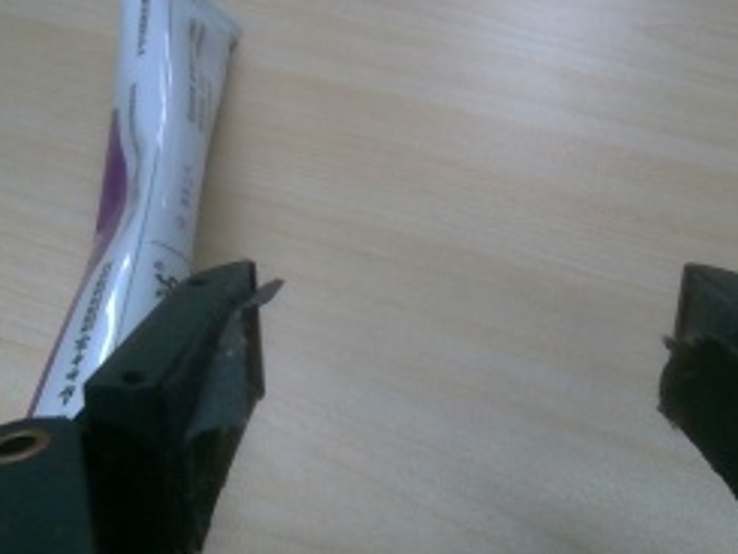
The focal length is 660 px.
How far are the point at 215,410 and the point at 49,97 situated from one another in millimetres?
187

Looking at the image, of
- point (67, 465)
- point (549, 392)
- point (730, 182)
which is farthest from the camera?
point (730, 182)

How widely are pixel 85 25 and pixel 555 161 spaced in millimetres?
182

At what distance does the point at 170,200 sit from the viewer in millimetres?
151

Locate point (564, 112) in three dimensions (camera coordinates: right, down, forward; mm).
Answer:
(63, -52, 204)

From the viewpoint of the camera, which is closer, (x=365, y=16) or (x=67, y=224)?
(x=67, y=224)

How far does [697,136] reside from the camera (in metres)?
0.195

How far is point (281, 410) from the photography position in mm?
153

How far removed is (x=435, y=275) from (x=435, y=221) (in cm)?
1.9

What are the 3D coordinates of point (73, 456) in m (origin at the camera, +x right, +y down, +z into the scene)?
(-0.028, 0.017, 0.063)

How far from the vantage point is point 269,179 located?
196mm

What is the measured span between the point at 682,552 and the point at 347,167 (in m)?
0.131

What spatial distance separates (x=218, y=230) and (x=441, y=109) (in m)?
0.080

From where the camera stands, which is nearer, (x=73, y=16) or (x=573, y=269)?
(x=573, y=269)

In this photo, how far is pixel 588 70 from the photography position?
216 mm

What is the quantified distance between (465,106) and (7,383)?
5.92 inches

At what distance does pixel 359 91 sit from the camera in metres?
0.216

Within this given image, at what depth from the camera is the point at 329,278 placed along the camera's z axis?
0.570ft

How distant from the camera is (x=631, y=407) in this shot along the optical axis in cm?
14.7

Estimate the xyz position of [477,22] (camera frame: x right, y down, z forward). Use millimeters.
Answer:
(40, -93, 236)

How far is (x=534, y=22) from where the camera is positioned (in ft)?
0.766

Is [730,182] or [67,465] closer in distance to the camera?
[67,465]

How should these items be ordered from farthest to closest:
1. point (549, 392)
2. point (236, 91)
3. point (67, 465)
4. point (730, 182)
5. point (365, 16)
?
point (365, 16) → point (236, 91) → point (730, 182) → point (549, 392) → point (67, 465)
